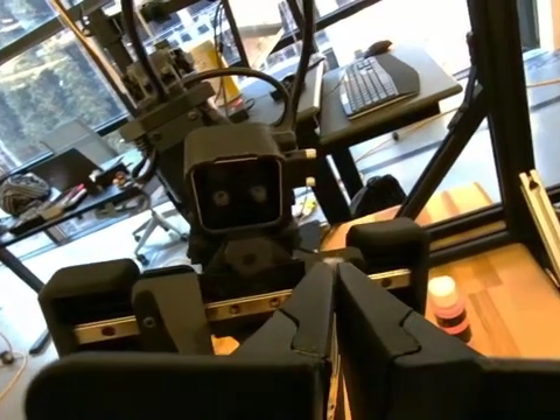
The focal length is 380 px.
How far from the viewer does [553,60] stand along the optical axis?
266.3 centimetres

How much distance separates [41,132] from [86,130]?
1100 millimetres

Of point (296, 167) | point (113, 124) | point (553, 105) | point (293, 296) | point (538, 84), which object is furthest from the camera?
point (113, 124)

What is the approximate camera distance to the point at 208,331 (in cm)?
15.9

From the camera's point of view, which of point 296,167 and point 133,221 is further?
point 133,221

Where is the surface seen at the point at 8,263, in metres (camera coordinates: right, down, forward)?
(-1.828, 0.360, 2.594)

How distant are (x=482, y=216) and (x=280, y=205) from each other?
464 millimetres

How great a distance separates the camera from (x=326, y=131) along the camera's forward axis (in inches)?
38.26

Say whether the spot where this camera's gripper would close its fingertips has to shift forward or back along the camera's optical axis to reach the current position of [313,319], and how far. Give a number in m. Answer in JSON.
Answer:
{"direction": "back", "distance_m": 0.039}

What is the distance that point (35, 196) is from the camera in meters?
2.457

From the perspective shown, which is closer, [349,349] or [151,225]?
[349,349]

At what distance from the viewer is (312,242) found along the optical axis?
26.65 inches

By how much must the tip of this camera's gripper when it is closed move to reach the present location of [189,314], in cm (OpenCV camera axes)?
(-5.3, 2.4, 5.3)

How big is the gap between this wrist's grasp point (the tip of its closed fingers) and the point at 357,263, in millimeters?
73

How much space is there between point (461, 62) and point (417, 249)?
129.52 inches

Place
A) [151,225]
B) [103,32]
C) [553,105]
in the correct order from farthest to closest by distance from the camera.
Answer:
[151,225]
[553,105]
[103,32]

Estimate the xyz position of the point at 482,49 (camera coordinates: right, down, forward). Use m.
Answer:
(0.210, -0.167, 0.382)

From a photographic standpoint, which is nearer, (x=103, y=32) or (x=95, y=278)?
(x=95, y=278)

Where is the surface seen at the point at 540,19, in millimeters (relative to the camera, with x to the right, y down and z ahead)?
(1921, -1405, 2690)

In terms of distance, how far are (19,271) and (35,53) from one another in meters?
1.832

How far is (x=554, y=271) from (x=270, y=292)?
0.417 meters

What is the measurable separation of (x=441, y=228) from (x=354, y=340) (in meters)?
0.544

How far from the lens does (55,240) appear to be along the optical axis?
4.018m

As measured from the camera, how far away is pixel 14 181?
250.1 centimetres

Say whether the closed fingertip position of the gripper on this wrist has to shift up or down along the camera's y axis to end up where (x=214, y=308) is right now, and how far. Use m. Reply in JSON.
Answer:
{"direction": "down", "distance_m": 0.029}

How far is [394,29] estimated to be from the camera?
2860 millimetres

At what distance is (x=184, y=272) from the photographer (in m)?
0.171
